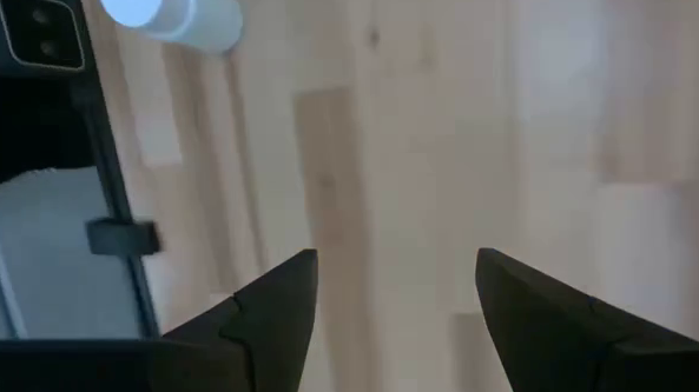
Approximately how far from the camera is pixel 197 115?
26.5cm

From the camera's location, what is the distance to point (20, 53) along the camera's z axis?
0.742 ft

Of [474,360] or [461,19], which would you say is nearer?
[461,19]

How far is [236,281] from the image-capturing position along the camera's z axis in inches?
11.35

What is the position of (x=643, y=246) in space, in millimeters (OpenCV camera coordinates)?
(174, 30, 218)

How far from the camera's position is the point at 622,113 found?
205mm

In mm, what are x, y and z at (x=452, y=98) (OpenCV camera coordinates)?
(61, -58, 225)

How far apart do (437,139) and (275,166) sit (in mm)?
109

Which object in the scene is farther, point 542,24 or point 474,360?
point 474,360

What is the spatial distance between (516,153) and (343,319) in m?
0.163

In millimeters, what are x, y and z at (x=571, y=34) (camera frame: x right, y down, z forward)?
(121, -88, 203)

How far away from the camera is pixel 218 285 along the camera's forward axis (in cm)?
29.2

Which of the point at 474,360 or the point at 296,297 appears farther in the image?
the point at 474,360

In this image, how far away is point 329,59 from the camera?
0.775 ft

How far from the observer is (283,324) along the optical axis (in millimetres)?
75

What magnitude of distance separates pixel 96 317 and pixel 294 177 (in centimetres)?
22.5

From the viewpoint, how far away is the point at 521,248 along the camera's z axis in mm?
234

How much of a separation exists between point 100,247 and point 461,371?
0.284m

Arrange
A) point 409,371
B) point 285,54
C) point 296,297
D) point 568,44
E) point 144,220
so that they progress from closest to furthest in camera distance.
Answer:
point 296,297, point 568,44, point 285,54, point 409,371, point 144,220

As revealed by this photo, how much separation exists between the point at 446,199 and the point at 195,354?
211 mm

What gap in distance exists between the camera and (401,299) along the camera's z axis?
0.856 feet

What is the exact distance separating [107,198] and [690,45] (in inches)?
15.24

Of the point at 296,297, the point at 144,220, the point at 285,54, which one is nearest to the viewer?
the point at 296,297
